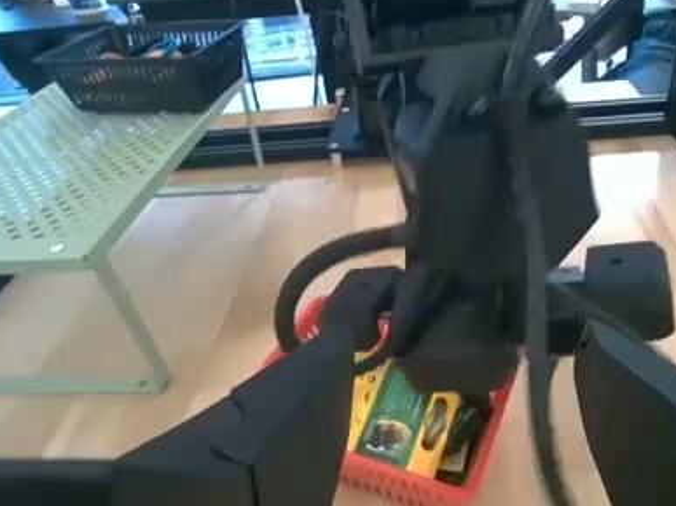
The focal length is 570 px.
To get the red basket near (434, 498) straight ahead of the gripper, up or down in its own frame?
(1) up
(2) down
2

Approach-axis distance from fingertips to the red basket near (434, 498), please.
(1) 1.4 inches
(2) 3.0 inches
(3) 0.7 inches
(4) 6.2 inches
4

